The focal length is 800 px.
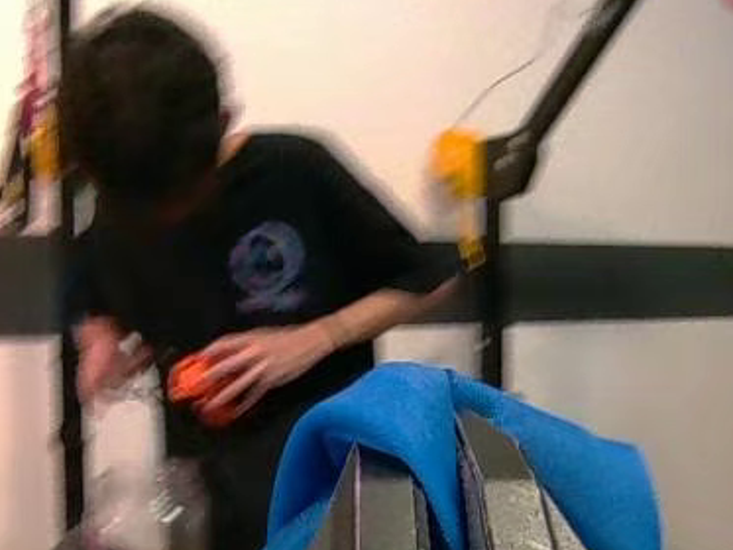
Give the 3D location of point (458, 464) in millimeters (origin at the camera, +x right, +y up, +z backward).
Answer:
(11, -22, -90)

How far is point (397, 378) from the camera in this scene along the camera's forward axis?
0.365ft

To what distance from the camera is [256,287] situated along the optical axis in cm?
107.3

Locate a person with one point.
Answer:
[215,309]

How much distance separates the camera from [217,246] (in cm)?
106.5

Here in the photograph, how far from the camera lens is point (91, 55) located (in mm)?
933

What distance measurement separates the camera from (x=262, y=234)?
42.30 inches

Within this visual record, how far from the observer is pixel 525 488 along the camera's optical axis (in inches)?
3.32

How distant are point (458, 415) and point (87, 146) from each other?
94.0 cm

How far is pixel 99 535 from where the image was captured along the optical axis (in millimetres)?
802

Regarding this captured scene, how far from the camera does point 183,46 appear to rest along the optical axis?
959 mm

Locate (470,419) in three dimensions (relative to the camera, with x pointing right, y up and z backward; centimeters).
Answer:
(1.3, -1.7, -9.5)
